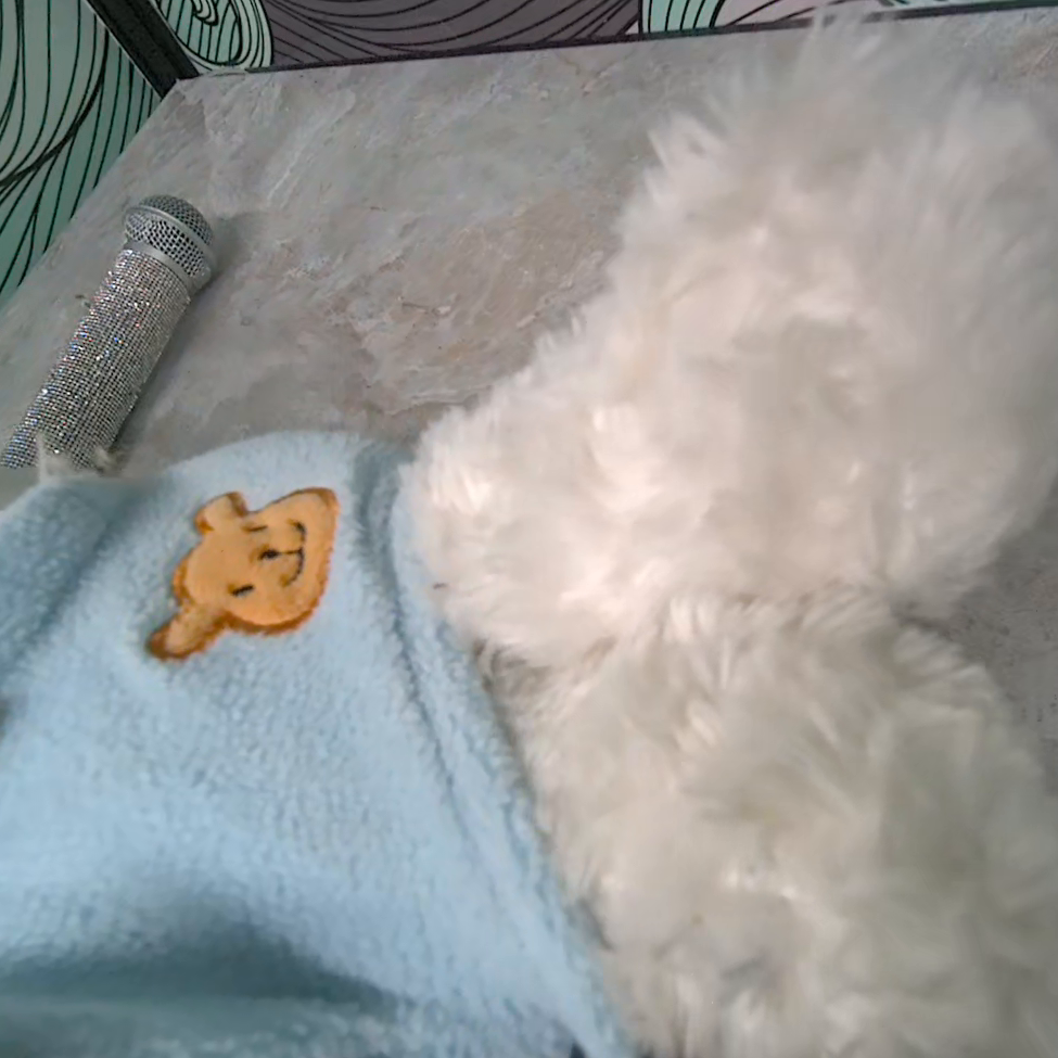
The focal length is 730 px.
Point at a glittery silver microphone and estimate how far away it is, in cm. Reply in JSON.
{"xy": [72, 426], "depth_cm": 40.2}
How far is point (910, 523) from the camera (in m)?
0.08
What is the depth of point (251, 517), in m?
0.13
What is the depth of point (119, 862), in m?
0.10
